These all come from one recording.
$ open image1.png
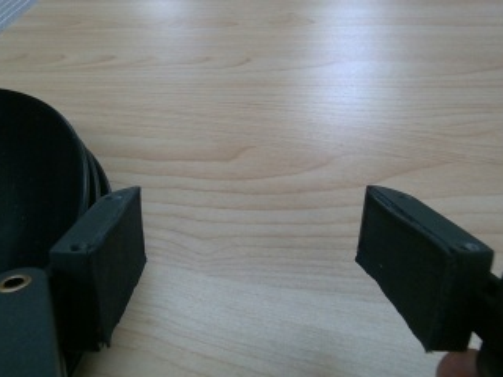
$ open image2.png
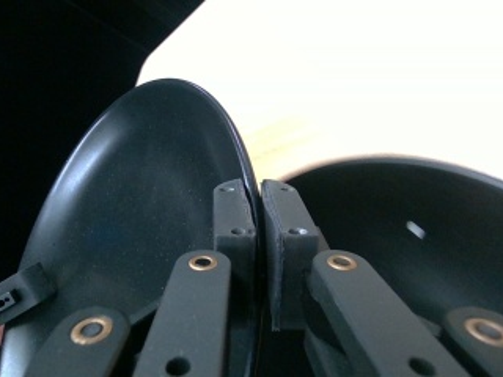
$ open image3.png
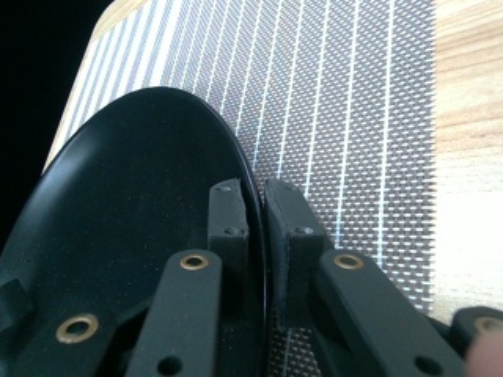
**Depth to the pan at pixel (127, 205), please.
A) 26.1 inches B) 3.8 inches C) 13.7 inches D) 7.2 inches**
D

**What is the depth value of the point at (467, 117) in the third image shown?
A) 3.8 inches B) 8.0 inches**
A

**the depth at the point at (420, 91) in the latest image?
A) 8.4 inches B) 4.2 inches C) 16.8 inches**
B

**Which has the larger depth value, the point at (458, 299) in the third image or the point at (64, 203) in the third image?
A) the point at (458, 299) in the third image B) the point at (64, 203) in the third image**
B

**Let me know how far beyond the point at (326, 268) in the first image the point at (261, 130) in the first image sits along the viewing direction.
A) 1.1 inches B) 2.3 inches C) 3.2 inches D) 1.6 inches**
B

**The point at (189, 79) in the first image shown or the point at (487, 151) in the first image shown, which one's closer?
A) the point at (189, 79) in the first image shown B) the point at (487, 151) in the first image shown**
B

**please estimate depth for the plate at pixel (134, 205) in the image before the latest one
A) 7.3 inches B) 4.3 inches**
A

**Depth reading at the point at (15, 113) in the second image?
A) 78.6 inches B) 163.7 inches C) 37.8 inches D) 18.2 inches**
C

